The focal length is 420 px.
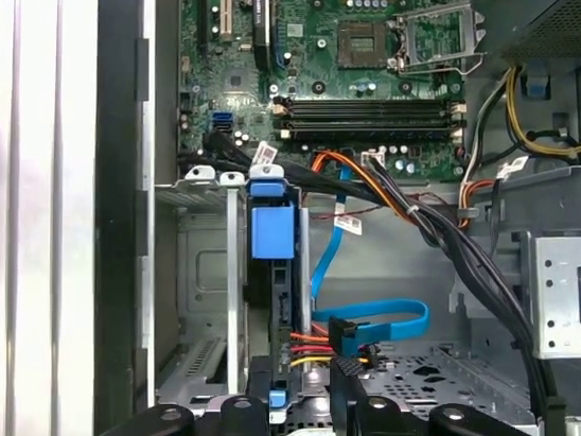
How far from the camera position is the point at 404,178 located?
0.364 meters

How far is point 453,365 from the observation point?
0.317 meters

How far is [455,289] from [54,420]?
354 millimetres

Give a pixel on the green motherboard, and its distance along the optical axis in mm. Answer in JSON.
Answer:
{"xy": [363, 50], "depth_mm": 364}

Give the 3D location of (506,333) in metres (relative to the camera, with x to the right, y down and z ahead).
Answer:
(0.160, 0.086, 0.316)

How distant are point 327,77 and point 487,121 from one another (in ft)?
0.480

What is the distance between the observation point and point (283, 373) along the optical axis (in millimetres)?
215

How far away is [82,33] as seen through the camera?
375mm

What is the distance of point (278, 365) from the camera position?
0.215m

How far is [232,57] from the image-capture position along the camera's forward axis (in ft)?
1.181

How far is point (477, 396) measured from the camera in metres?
0.269

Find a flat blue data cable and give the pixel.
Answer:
[402,329]

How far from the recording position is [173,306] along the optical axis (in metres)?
0.337

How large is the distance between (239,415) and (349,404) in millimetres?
36

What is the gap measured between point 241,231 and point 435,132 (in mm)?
199

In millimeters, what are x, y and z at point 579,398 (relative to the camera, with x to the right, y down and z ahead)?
(157, 98, 232)

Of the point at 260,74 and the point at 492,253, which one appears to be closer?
the point at 492,253

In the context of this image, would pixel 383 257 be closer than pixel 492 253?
No

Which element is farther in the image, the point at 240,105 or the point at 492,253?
the point at 240,105

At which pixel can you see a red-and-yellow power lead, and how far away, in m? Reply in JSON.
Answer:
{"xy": [310, 342], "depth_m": 0.215}
